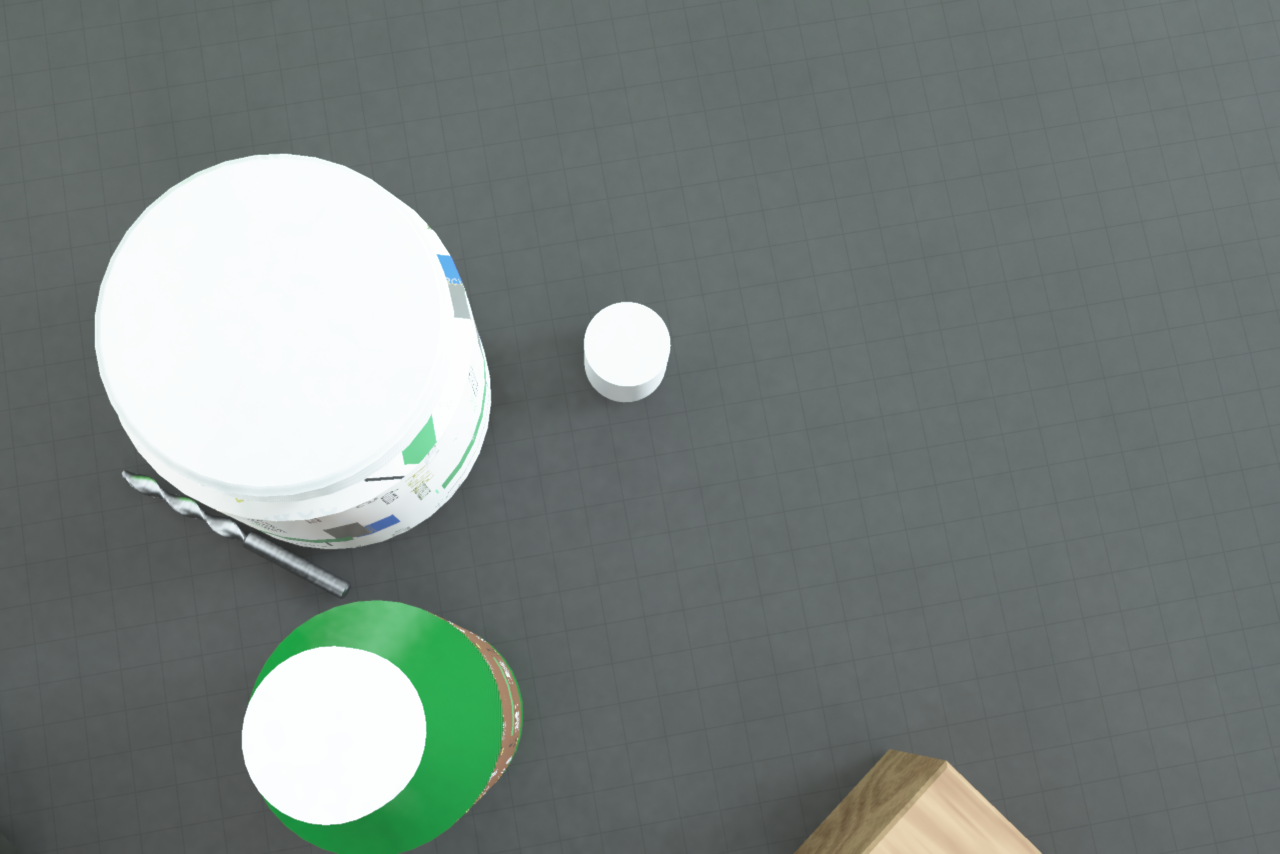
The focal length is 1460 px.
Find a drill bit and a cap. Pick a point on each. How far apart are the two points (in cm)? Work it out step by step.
Drill bit: at (248, 539), depth ≈ 41.5 cm
Cap: at (626, 351), depth ≈ 40.9 cm
Difference across the image ≈ 12.0 cm
Depth difference = 41.5 - 40.9 = 0.6 cm
Straight-line distance = sqrt(difference across the image^2 + depth difference^2) = sqrt(12.0^2 + 0.6^2) = 12.0 cm
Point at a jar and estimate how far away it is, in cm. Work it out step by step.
Pixel: (294, 351)
Edge pixels: (218, 509), (379, 186)
Size in pixels = sqrt((379 - 218)^2 + (509 - 186)^2) = 361 px
Real size ≈ 8.5 cm
Depth = focal length * real size / size in pixels = 1460 * 8.5 / 361 = 34.4 cm
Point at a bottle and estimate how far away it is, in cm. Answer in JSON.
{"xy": [379, 727], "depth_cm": 25.2}
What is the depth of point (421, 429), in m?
0.346
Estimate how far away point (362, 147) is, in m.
0.442
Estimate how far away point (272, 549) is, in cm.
41.5
